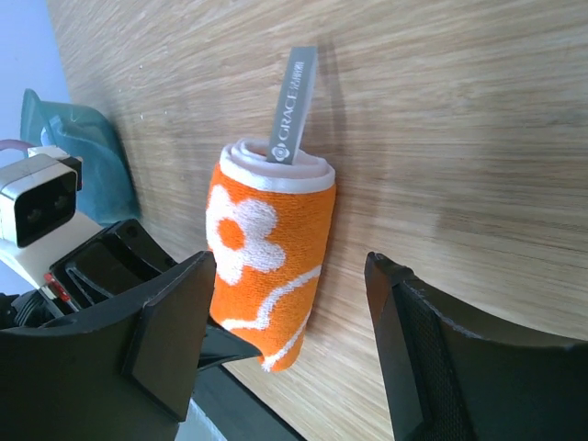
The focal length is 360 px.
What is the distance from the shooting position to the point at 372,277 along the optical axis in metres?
0.14

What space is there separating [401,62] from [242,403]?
1.139ft

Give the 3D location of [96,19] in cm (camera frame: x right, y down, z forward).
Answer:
(-23.0, -23.1, 41.0)

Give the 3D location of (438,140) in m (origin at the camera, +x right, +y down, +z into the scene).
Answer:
(0.057, -0.032, 0.142)

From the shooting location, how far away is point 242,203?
6.41 inches

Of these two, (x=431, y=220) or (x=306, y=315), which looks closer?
(x=431, y=220)

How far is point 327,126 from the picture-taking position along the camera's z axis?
0.607 ft

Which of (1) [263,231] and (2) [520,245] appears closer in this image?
(2) [520,245]

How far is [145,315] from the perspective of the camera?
0.08 metres

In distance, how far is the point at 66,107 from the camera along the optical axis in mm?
428

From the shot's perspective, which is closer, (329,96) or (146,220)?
(329,96)

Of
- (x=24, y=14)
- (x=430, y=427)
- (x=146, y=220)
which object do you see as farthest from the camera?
(x=24, y=14)

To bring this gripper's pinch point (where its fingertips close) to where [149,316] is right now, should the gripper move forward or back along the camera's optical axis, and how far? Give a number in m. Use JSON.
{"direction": "back", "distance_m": 0.065}

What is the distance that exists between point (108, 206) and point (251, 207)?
0.34m

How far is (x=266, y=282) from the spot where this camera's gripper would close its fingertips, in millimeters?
33

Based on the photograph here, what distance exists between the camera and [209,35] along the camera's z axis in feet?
0.81

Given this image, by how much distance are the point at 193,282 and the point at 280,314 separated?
3.10 inches

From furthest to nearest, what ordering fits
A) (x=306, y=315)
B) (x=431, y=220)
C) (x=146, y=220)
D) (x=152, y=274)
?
(x=146, y=220) → (x=152, y=274) → (x=306, y=315) → (x=431, y=220)

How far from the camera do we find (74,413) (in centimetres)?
6.2

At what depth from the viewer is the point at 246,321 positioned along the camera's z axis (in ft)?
0.63

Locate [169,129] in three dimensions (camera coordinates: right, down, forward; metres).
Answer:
(-0.117, -0.085, 0.333)

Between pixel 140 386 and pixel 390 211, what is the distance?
0.13 metres

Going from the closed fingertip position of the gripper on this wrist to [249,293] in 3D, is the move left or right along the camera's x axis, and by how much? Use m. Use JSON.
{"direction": "left", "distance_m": 0.020}

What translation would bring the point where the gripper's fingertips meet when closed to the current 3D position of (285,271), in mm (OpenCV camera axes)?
(-2, 7, 26)

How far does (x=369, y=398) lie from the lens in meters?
0.21

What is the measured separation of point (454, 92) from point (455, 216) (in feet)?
0.16

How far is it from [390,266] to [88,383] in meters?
0.10
